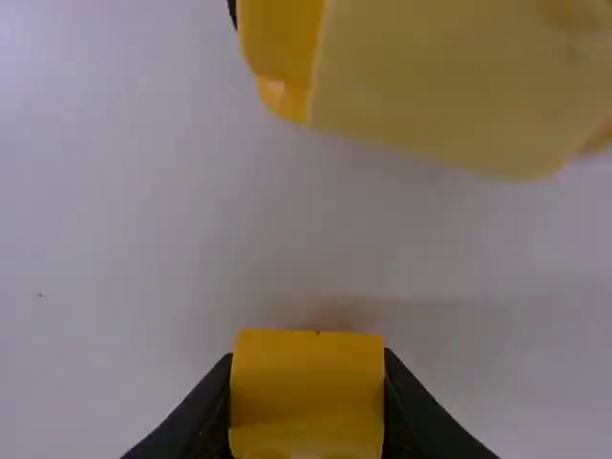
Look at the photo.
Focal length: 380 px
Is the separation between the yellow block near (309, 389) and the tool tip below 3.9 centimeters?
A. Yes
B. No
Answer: A
